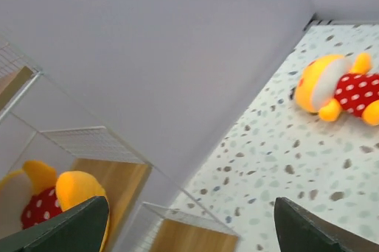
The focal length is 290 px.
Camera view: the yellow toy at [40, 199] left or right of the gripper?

left

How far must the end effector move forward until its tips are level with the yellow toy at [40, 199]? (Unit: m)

0.089

